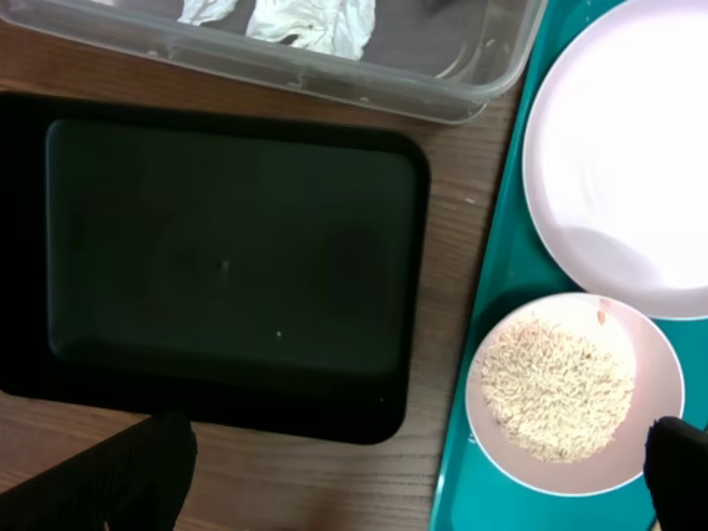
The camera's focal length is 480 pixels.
### Is the rice closer to the image's left edge than to its right edge?
No.

### Judged from the camera's view, is the sentence 'the rice is not on the gripper's right' false or true?
False.

